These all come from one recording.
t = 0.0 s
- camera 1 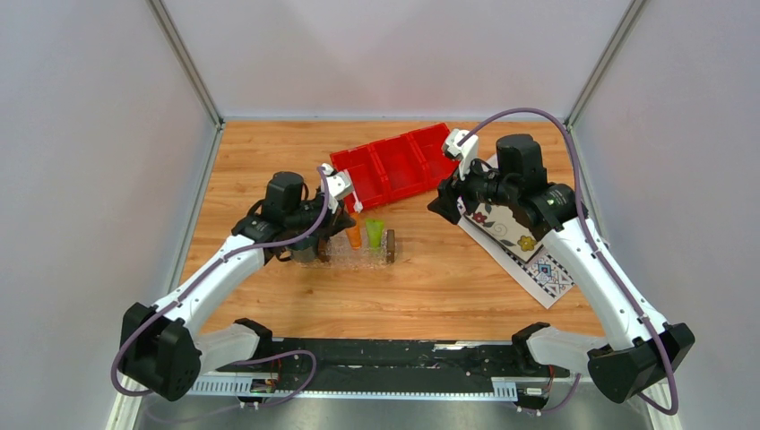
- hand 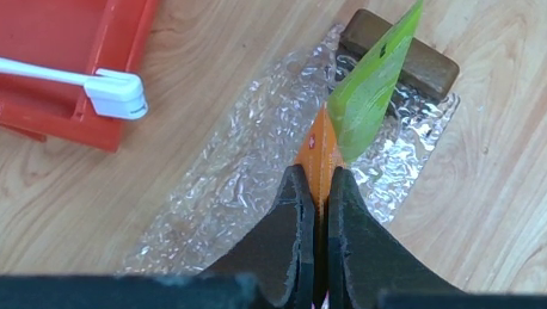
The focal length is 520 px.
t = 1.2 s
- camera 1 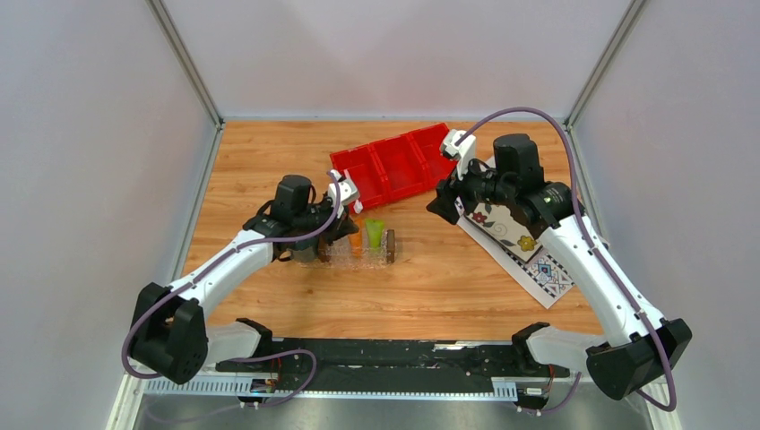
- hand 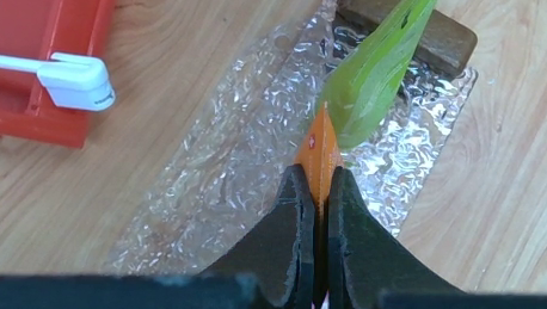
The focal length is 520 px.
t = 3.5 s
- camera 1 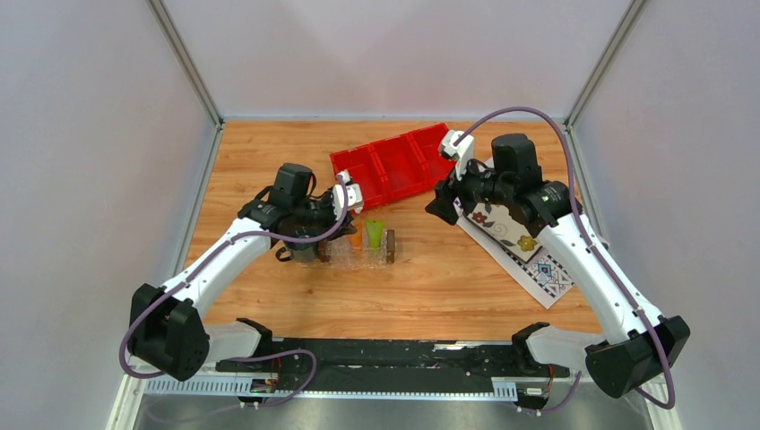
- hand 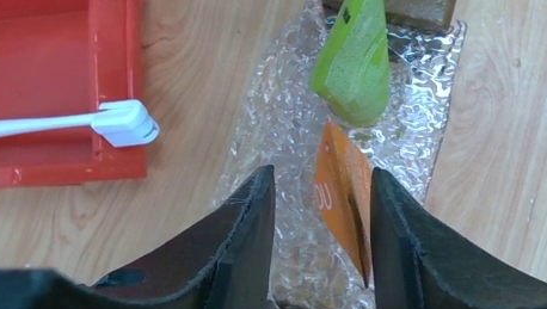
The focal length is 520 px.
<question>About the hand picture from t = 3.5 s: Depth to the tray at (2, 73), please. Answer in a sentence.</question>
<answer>In camera coordinates, the tray at (2, 73) has a depth of 34.3 centimetres.</answer>
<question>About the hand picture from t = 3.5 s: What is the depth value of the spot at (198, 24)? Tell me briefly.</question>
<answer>The spot at (198, 24) is at a depth of 32.2 centimetres.</answer>
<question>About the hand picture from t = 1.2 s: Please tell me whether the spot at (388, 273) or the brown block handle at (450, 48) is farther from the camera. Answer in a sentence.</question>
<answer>Depth comparison of the spot at (388, 273) and the brown block handle at (450, 48): the farther is the brown block handle at (450, 48).</answer>
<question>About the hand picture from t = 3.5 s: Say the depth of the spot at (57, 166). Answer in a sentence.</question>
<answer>The estimated depth of the spot at (57, 166) from the camera is 26.4 centimetres.</answer>
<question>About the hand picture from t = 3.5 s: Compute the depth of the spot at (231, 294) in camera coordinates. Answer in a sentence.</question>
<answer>By my estimate, the spot at (231, 294) is 7.0 centimetres from the camera.</answer>
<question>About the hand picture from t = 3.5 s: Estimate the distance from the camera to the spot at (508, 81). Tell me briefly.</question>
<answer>The depth of the spot at (508, 81) is 28.6 centimetres.</answer>
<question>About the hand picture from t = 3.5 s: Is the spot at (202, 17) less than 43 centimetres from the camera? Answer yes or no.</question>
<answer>Yes.</answer>
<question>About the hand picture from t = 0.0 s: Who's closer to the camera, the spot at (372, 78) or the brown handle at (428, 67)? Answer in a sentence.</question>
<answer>Between the brown handle at (428, 67) and the spot at (372, 78), the nearer to the camera turns out to be the spot at (372, 78).</answer>
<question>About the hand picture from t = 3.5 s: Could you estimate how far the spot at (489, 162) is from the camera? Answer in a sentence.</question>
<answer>The spot at (489, 162) lies at roughly 28.6 centimetres from the camera.</answer>
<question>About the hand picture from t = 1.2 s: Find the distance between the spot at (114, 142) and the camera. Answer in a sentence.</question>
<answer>Measured from the camera, the spot at (114, 142) is 28.4 centimetres away.</answer>
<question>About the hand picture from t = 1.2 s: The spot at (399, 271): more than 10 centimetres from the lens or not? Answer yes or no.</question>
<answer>No.</answer>
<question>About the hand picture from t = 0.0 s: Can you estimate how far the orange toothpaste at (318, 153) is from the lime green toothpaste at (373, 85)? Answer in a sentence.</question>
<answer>A straight line from the lime green toothpaste at (373, 85) to the orange toothpaste at (318, 153) would be 6.4 centimetres long.</answer>
